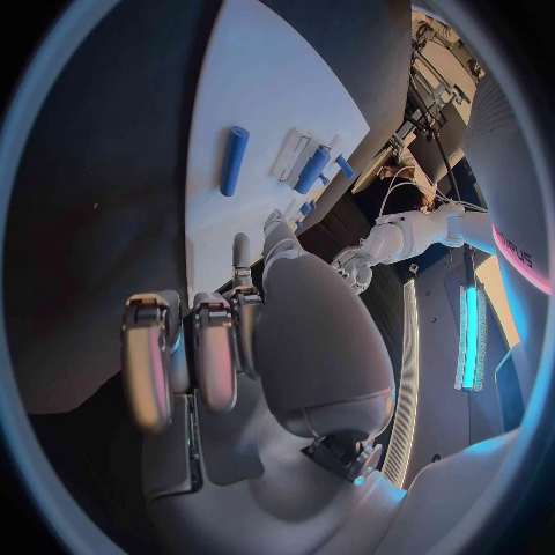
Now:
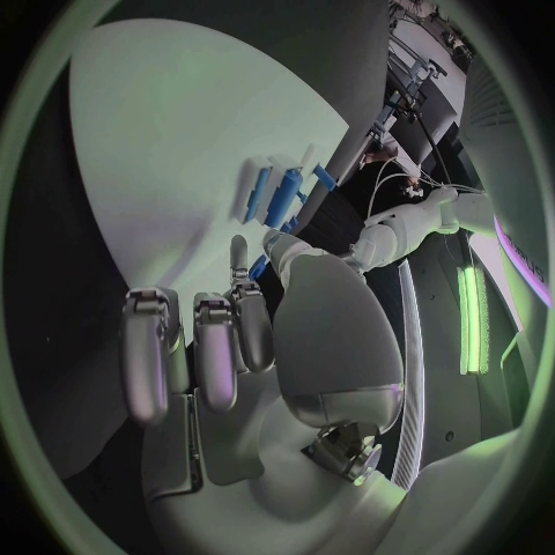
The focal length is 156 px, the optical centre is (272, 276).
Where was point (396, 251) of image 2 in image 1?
[402, 251]
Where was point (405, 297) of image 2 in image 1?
[407, 313]
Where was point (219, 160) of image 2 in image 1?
[276, 118]
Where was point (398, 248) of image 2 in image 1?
[404, 248]
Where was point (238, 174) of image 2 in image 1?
[284, 136]
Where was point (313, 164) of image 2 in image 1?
[337, 153]
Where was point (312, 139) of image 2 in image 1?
[339, 130]
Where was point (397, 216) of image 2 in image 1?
[406, 220]
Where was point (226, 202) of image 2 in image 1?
[270, 156]
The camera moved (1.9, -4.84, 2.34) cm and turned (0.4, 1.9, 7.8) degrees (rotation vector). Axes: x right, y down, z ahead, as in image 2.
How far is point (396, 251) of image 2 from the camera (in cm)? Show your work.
Match in image 1: (402, 251)
Lens distortion: too large to triangulate
Estimated depth ≈ 30.4 cm
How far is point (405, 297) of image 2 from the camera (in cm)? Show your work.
Match in image 1: (407, 313)
Lens distortion: too large to triangulate
Estimated depth ≈ 202.3 cm
